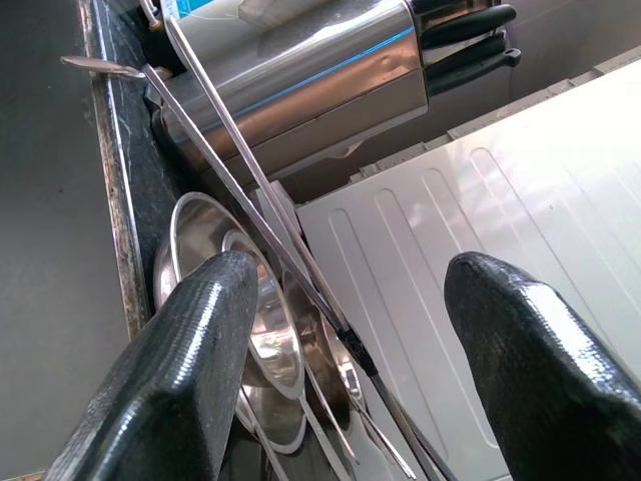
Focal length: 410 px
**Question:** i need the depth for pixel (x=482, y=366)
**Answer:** Around 0.081 m.

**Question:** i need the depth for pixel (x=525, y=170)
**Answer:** Around 0.656 m.

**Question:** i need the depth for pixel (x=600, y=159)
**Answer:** Around 0.637 m.

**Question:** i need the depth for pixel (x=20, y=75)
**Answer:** Around 0.301 m.

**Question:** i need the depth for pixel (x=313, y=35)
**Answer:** Around 0.343 m.

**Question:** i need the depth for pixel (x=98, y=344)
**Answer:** Around 0.218 m.

